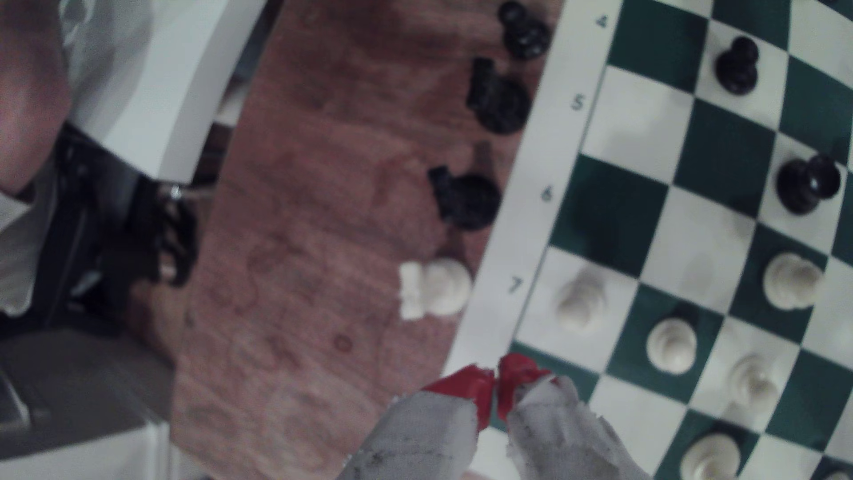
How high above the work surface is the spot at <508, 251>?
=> 0.0 centimeters
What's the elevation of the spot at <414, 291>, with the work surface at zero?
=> 3.6 centimeters
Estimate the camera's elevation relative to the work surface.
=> 20.1 centimeters
